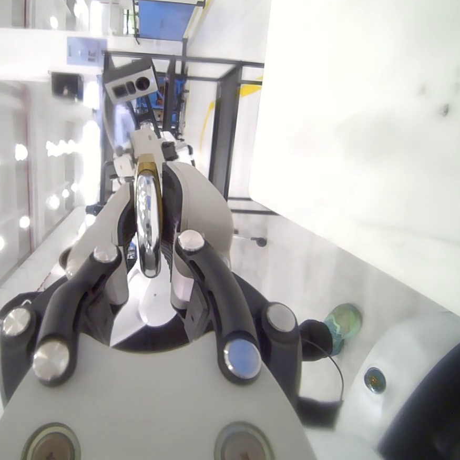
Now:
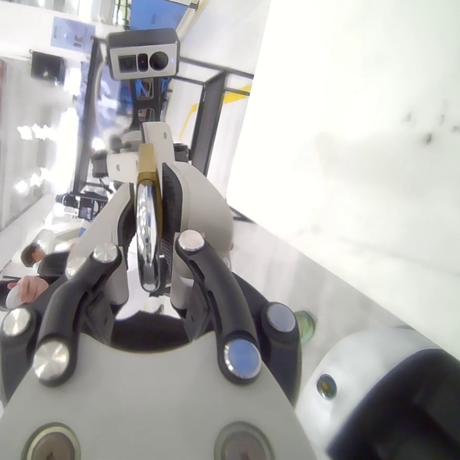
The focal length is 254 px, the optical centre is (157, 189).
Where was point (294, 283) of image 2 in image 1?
[335, 275]
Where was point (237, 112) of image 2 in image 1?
[255, 104]
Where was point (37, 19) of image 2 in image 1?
[51, 40]
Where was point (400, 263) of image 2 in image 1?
[431, 244]
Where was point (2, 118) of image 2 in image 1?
[30, 138]
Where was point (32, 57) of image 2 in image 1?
[51, 77]
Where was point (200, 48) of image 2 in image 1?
[211, 45]
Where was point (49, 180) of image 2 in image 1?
[79, 193]
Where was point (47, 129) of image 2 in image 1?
[72, 143]
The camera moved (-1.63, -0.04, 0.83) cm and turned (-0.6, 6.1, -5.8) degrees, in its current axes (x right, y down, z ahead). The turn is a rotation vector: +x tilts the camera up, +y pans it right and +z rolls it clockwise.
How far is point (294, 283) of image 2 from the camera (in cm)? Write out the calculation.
In image 1: (335, 275)
Lens distortion: too large to triangulate
Depth ≈ 114.0 cm
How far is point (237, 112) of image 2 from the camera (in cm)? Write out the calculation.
In image 1: (255, 104)
Lens distortion: small
Corrected for the turn = (255, 104) rotated by (0.6, -6.1, 5.8) degrees = (233, 113)
Disparity in x = 233 - 237 = -4 px, too small to triangulate
Depth ≈ 206.2 cm
